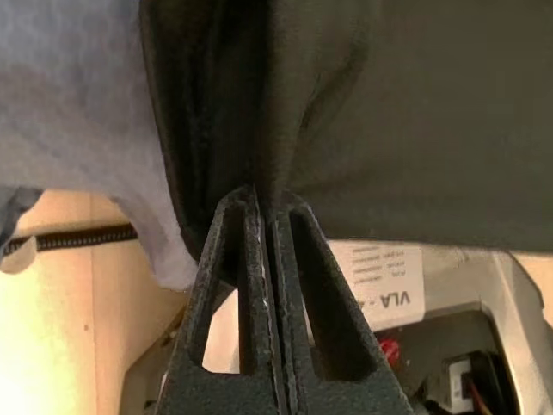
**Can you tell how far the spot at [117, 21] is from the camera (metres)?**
Close to 0.15 metres.

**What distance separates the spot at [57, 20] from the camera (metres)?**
Somewhere near 0.15 metres.

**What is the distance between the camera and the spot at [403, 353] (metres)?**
It's about 0.57 metres away.

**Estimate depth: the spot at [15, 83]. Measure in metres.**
Maybe 0.15 metres.

